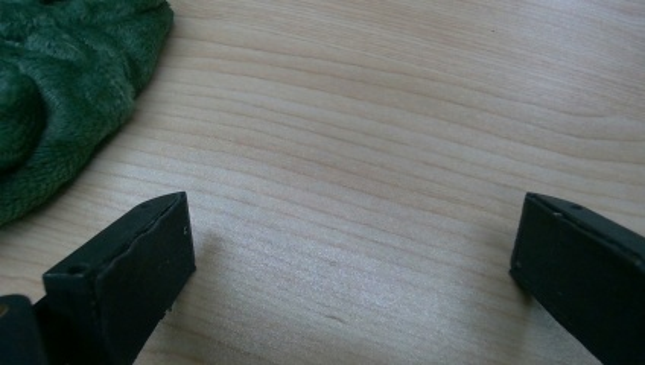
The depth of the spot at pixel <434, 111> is 5in.
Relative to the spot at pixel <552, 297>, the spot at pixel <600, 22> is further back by 3in.
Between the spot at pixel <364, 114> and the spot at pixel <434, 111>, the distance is 1in.
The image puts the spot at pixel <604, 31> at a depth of 5in.
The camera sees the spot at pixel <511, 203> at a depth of 4in.
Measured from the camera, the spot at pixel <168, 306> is 3in away.
